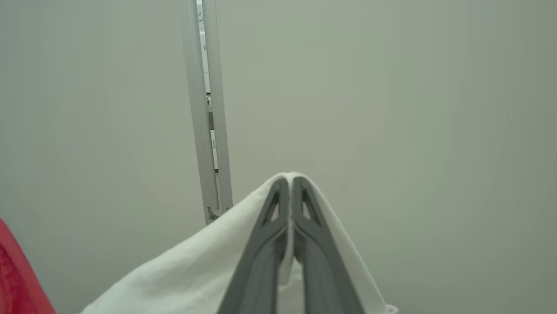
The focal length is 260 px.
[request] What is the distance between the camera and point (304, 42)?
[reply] 41.2 cm
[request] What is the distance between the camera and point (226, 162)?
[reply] 48.0 cm
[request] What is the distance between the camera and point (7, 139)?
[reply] 51.8 cm
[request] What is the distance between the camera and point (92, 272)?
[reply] 58.4 cm
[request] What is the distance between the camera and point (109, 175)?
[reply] 51.7 cm
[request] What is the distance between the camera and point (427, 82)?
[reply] 40.3 cm
